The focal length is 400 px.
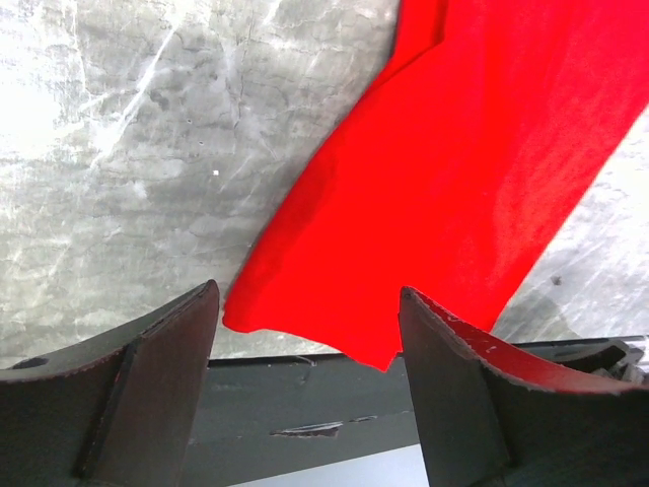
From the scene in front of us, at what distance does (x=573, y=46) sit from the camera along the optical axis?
23.4cm

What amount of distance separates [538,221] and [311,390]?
8.38 inches

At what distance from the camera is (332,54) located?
18.2cm

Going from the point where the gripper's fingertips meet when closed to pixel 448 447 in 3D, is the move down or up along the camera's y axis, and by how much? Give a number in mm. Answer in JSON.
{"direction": "down", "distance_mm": 28}

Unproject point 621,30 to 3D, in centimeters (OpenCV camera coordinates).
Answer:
(18.4, -13.3, 24.3)

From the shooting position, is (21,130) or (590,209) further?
(590,209)

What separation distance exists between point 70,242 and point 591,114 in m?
0.324

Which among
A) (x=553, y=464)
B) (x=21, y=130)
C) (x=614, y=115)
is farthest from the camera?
(x=614, y=115)

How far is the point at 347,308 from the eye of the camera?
0.258 m

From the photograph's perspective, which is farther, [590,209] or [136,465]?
[590,209]

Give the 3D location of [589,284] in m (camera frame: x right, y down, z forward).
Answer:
(0.264, 0.038, 0.388)

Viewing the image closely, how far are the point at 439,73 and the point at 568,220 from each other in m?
0.195

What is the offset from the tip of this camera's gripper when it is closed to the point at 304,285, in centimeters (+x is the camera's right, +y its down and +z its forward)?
(-0.5, 0.6, 8.5)

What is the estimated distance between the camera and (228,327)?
0.722 ft

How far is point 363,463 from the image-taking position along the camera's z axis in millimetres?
369

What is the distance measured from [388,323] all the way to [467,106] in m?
0.146

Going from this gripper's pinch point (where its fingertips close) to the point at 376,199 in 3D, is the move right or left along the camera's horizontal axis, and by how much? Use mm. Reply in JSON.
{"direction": "right", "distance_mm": 37}

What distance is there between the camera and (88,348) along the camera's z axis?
8.6 cm

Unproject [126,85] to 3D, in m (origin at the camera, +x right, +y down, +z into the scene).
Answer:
(-0.078, -0.064, 0.156)

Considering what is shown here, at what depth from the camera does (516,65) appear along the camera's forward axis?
8.80 inches

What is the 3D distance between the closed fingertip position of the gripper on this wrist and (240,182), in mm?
75

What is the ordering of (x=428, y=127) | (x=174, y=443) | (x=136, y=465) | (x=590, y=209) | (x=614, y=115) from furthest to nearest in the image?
1. (x=590, y=209)
2. (x=614, y=115)
3. (x=428, y=127)
4. (x=174, y=443)
5. (x=136, y=465)

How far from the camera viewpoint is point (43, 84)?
0.145 m

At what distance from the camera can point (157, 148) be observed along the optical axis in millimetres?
172

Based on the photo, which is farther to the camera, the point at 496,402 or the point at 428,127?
the point at 428,127

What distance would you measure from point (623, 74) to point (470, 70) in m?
0.134

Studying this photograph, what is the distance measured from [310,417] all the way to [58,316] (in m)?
0.188
